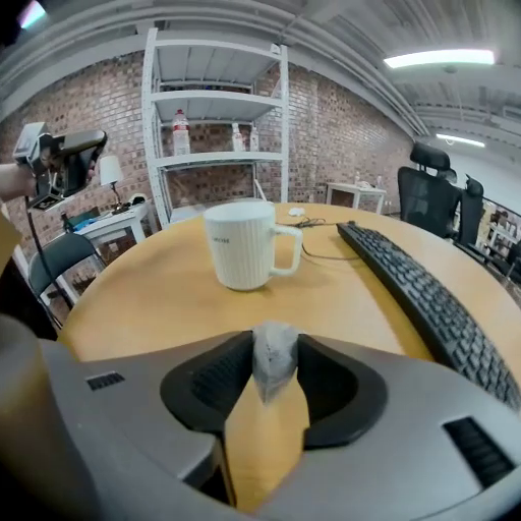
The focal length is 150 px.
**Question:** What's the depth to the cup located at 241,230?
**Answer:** 160 mm

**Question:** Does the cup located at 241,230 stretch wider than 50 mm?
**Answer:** yes

